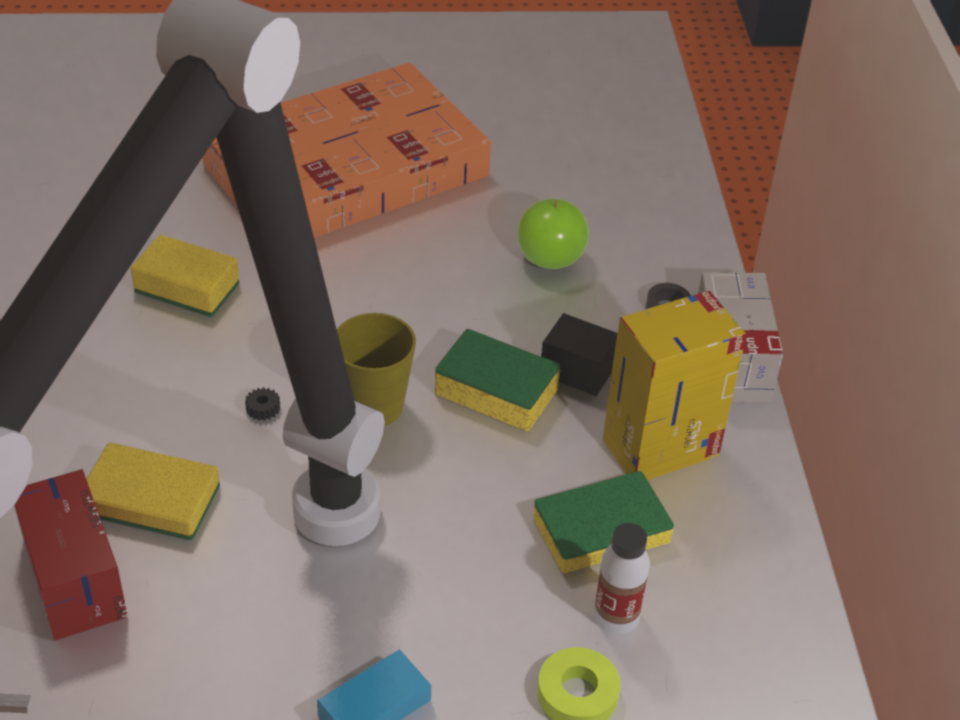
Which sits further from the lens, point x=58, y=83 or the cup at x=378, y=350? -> Point x=58, y=83
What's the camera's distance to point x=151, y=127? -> Around 3.2 ft
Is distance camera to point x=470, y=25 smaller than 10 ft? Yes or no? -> Yes
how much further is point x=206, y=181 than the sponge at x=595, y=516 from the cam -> Around 1.2 ft
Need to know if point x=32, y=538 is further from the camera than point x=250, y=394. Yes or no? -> No
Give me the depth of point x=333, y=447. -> Around 4.4 ft
